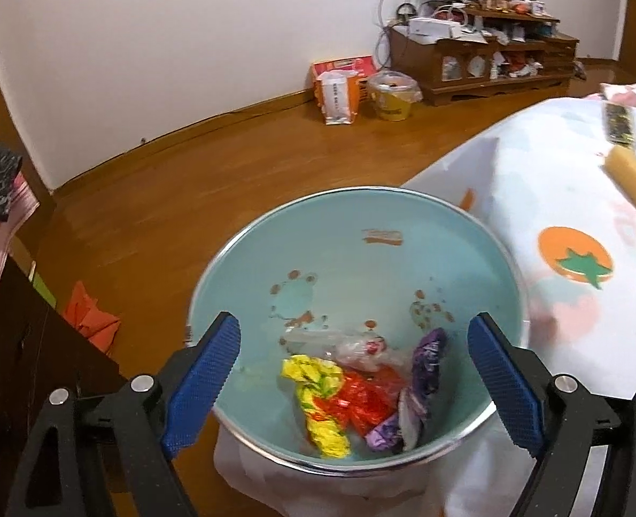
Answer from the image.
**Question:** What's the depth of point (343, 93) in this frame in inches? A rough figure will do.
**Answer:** 58

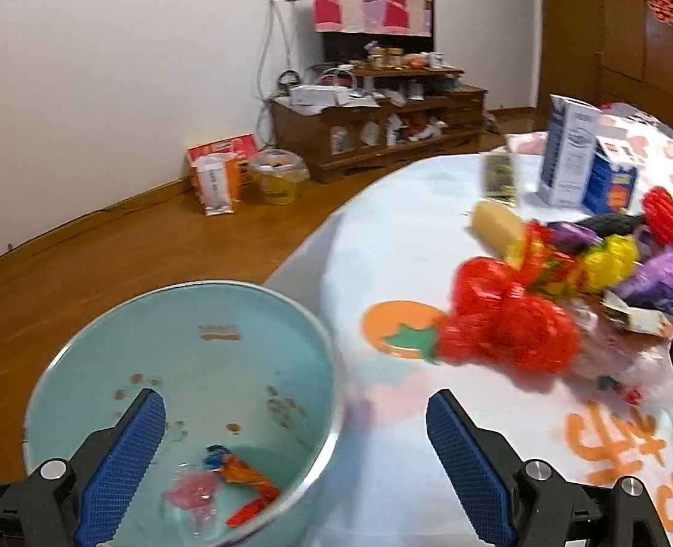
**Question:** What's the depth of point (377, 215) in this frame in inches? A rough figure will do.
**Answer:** 14

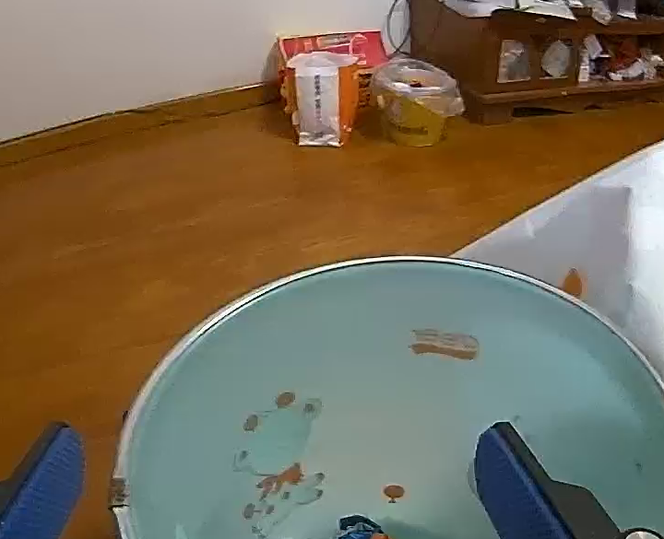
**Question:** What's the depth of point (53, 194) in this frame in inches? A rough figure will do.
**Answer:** 61

